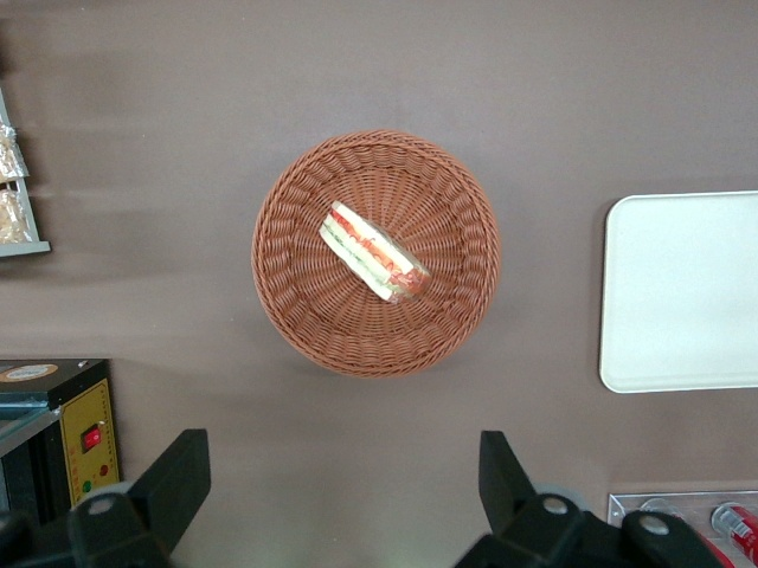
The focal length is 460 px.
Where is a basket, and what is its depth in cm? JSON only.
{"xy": [284, 284], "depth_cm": 57.4}
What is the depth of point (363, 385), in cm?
62.9
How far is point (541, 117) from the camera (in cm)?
57.1
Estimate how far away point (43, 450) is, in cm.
49.7
